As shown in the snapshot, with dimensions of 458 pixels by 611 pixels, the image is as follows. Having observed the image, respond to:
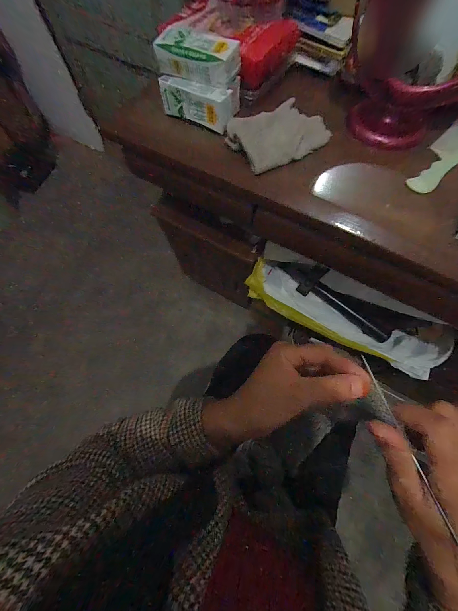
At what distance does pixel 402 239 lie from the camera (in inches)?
13.44

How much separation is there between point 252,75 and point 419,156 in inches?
11.78

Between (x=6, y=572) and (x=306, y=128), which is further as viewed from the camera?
(x=306, y=128)

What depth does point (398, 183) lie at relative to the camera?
14.11 inches

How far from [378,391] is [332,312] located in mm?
431

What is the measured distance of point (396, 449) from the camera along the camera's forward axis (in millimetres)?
186

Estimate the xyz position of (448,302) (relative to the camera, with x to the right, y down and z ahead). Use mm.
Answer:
(320, -4, 347)

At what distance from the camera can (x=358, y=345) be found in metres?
0.588

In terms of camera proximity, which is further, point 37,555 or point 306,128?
point 306,128

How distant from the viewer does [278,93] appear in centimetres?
44.4

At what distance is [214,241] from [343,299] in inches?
13.80

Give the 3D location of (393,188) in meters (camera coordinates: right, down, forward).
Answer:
(0.248, -0.176, 0.359)

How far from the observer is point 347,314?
1.943 feet

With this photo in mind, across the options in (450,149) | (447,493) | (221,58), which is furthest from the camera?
(450,149)

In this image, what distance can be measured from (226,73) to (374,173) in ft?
0.862

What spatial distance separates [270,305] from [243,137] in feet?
1.260

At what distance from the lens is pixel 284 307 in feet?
2.056

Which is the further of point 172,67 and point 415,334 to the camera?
point 415,334

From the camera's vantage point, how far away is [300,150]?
1.202 feet

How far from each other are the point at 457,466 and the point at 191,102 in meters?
0.524

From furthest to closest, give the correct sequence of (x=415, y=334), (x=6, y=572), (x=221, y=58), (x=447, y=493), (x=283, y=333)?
1. (x=283, y=333)
2. (x=415, y=334)
3. (x=221, y=58)
4. (x=447, y=493)
5. (x=6, y=572)

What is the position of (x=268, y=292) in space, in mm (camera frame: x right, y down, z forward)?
(102, -35, 618)

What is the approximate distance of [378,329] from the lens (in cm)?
56.7
